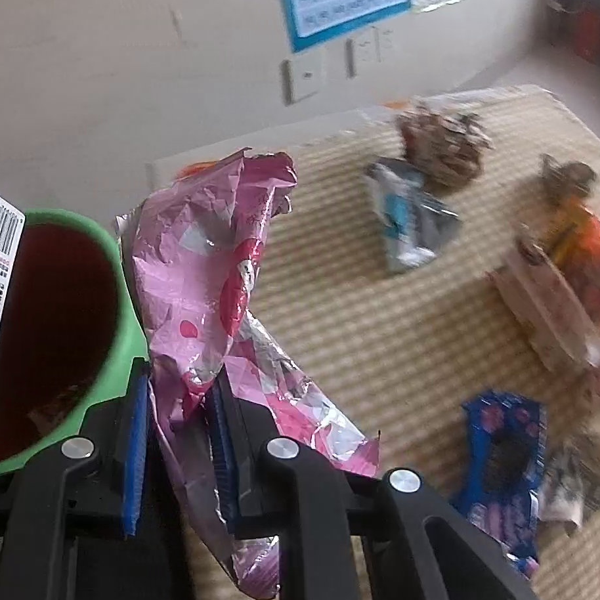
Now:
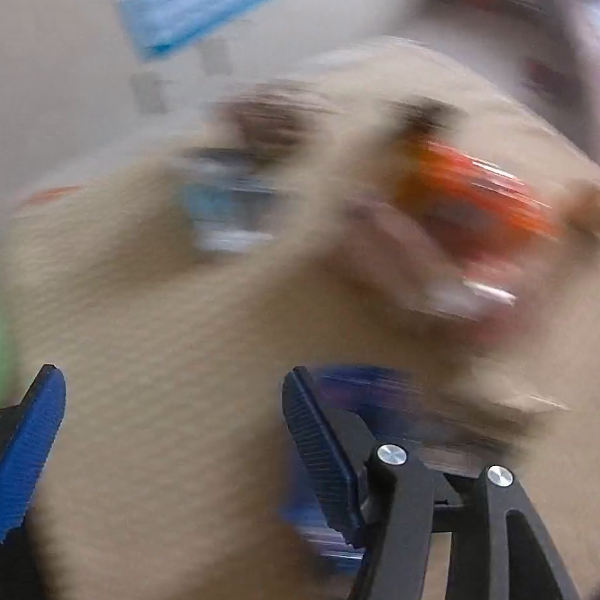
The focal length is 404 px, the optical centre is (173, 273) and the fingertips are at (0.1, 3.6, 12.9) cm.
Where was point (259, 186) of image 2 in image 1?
[438, 206]
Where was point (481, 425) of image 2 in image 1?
[590, 464]
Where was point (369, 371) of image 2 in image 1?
[524, 401]
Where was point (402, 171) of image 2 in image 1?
[550, 221]
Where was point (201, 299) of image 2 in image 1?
[372, 303]
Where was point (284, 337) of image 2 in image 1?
[447, 354]
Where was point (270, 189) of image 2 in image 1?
[445, 211]
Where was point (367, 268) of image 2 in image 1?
[530, 307]
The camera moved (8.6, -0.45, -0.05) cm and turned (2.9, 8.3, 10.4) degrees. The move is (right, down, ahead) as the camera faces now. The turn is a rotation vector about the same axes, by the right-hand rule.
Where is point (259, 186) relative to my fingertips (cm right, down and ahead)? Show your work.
Match in image 1: (438, 206)
Lens distortion: too large to triangulate
Estimated depth ≈ 27.4 cm
Right of the camera ≈ 6.1 cm
Down from the camera ≈ -6.1 cm
From the fingertips = (right, down, depth) - fingertips = (6.1, -6.1, 27.4) - (0.1, 3.6, 12.9) = (6.0, -9.7, 14.5) cm
If I closed now, would that point be between the fingertips? no
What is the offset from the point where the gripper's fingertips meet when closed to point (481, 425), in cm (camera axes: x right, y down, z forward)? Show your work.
Match in image 1: (590, 464)
Lens distortion: too large to triangulate
Estimated depth ≈ 15.8 cm
Right of the camera ≈ 16.6 cm
Down from the camera ≈ 8.2 cm
From the fingertips = (right, down, depth) - fingertips = (16.6, 8.2, 15.8) - (0.1, 3.6, 12.9) = (16.5, 4.6, 2.9) cm
If I closed now, would that point be between the fingertips? no
